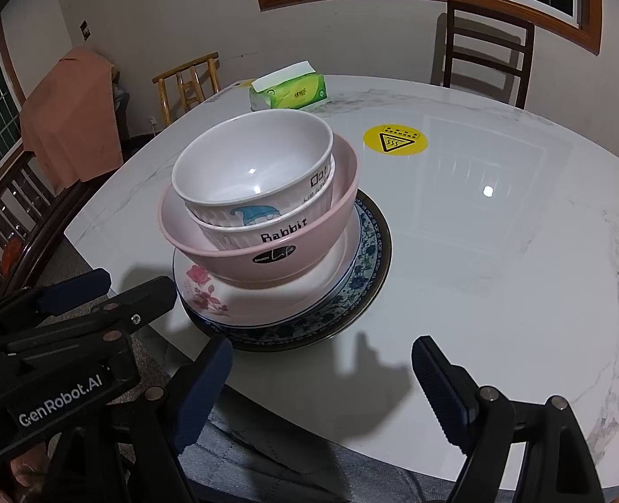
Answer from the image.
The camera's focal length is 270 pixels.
Input: Is the spot at pixel (x=370, y=218) or is the spot at pixel (x=318, y=316) the farther one from the camera?
Options: the spot at pixel (x=318, y=316) | the spot at pixel (x=370, y=218)
Output: the spot at pixel (x=370, y=218)
Input: Is the spot at pixel (x=280, y=60) or is the spot at pixel (x=346, y=284) the farther one from the camera?
Options: the spot at pixel (x=280, y=60) | the spot at pixel (x=346, y=284)
Output: the spot at pixel (x=280, y=60)
Input: Is the spot at pixel (x=401, y=83) or is the spot at pixel (x=243, y=383) the farther one from the camera?
Options: the spot at pixel (x=401, y=83) | the spot at pixel (x=243, y=383)
Output: the spot at pixel (x=401, y=83)
Input: Measure the straight-line distance from the spot at pixel (x=243, y=383) to the spot at pixel (x=401, y=83).
Options: 50.8 inches | 26.4 inches | 13.7 inches
Output: 26.4 inches
Input: Distance of the spot at pixel (x=243, y=380) from the lens?
Options: 39.2 inches | 13.3 inches | 7.7 inches | 22.8 inches
Output: 7.7 inches
Input: Find the distance between the spot at pixel (x=318, y=316) and the spot at pixel (x=243, y=380).
Options: 3.2 inches | 5.9 inches
Output: 3.2 inches
Input: From the spot at pixel (x=346, y=284), how far is the spot at pixel (x=280, y=60)?
Options: 113.7 inches | 53.6 inches
Output: 53.6 inches
